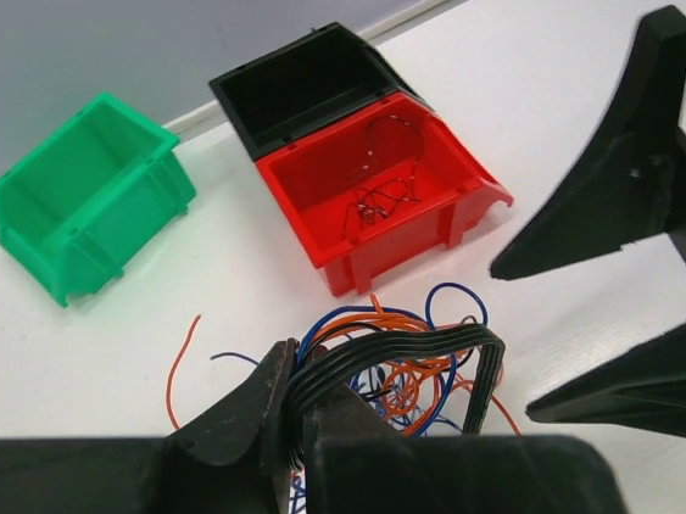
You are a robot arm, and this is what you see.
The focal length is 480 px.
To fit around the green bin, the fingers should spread 131 millimetres.
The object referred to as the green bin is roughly 184 millimetres long.
